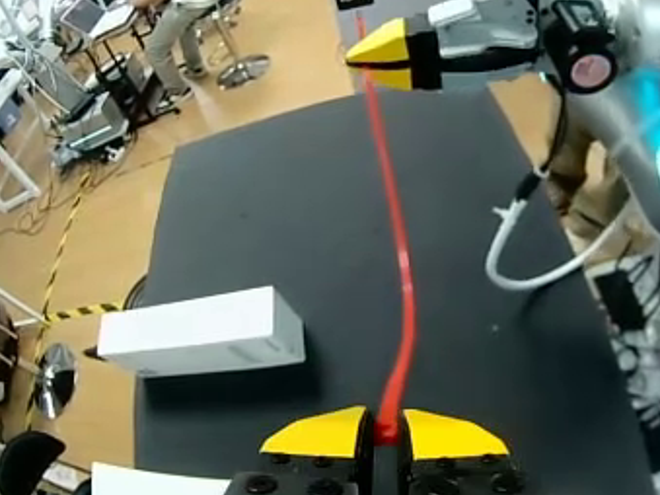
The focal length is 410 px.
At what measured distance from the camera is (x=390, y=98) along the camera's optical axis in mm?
782

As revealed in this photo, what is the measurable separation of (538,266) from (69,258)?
7.783 ft

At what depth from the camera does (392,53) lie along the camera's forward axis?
25.6cm

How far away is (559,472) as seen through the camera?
14.54 inches

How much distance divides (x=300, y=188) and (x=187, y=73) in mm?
2599

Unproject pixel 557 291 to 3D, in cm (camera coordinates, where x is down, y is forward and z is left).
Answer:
(6.1, 48.8, -30.0)

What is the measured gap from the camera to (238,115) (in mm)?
2278

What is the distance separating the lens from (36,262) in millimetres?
2146

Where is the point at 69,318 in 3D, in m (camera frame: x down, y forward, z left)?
(0.368, 1.806, 1.363)

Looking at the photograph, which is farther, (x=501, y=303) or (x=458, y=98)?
(x=458, y=98)

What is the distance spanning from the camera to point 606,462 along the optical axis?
0.354 m

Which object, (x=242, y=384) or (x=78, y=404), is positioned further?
(x=78, y=404)

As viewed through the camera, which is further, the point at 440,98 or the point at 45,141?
the point at 45,141

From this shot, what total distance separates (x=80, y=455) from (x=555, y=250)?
6.217 ft

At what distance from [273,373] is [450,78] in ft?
1.411

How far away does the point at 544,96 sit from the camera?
172.0cm

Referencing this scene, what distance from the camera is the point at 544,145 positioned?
5.152 feet

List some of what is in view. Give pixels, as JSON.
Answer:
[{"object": "tape", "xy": [396, 223]}]
